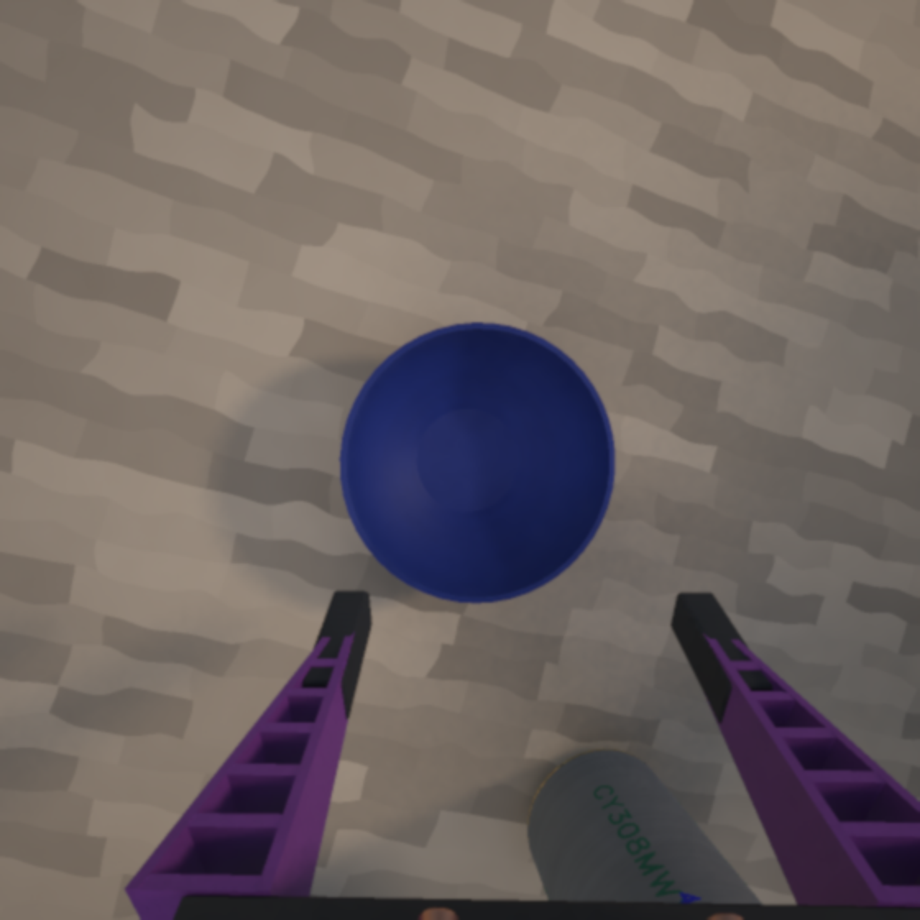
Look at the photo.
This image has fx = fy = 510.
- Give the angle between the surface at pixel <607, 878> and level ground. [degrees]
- 90 degrees.
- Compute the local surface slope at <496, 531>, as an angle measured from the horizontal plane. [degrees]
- 36 degrees.
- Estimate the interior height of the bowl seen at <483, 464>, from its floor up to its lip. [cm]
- 3.1 centimeters.
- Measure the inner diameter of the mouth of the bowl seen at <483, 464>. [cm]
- 9.6 centimeters.
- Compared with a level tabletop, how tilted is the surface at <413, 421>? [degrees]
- 34 degrees.
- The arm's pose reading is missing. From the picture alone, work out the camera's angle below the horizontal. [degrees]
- 80 degrees.
